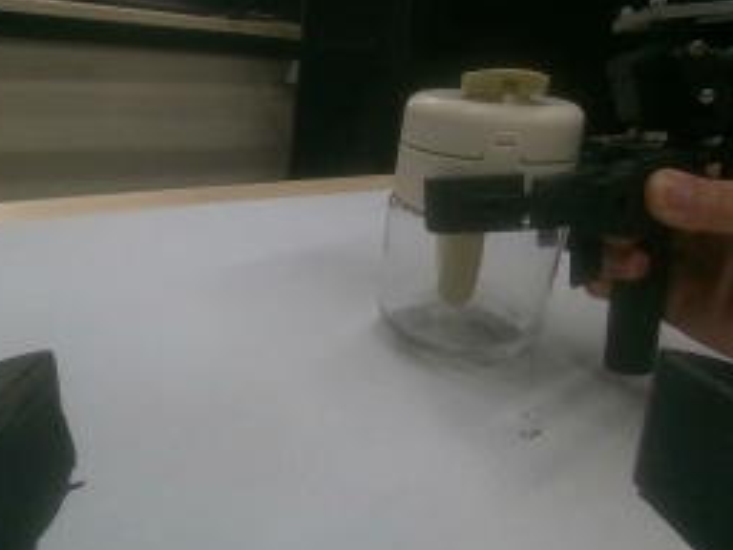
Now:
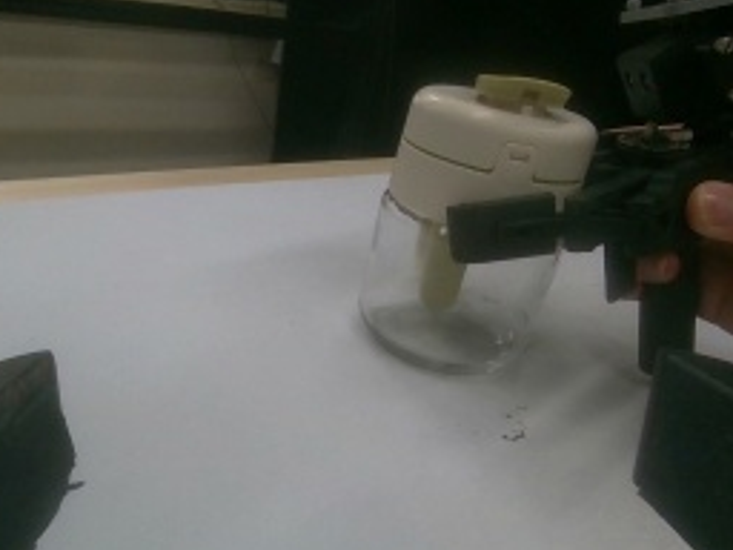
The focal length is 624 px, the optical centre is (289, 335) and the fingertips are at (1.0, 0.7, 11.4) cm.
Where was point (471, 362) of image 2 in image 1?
[487, 357]
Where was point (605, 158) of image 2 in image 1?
[590, 159]
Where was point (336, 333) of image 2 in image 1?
[351, 334]
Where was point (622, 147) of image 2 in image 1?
[603, 147]
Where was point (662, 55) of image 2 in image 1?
[642, 58]
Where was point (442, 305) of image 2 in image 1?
[460, 300]
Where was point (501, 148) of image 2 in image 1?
[487, 136]
